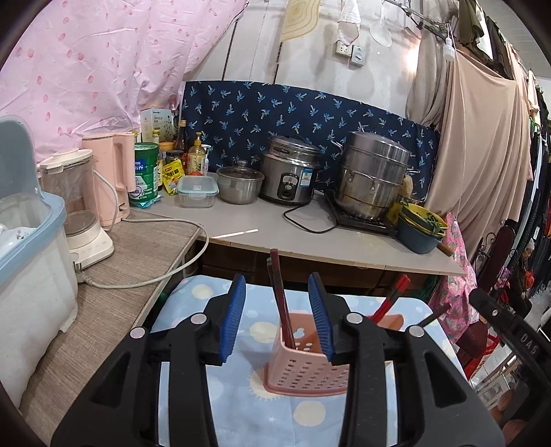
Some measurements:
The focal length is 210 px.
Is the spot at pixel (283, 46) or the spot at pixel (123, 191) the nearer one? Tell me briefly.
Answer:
Going with the spot at pixel (123, 191).
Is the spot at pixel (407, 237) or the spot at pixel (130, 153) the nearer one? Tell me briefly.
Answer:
Going with the spot at pixel (130, 153).
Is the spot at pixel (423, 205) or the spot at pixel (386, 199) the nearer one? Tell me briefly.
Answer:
Going with the spot at pixel (386, 199).
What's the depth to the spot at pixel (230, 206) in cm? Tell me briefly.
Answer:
77.0 centimeters, roughly.
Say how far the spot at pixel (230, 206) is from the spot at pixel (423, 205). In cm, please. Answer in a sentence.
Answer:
I'd say 101.9 centimeters.
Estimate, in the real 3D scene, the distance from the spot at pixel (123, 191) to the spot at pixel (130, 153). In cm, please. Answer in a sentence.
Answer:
I'd say 12.0 centimeters.
